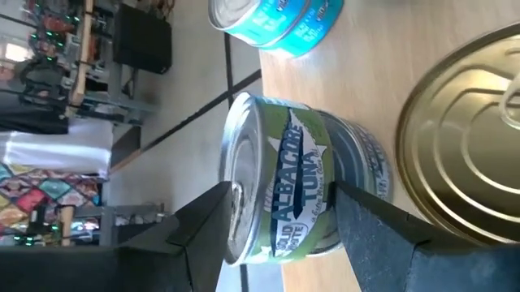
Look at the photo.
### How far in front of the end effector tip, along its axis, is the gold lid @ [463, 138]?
0.020 m

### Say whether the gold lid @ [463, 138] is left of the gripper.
No

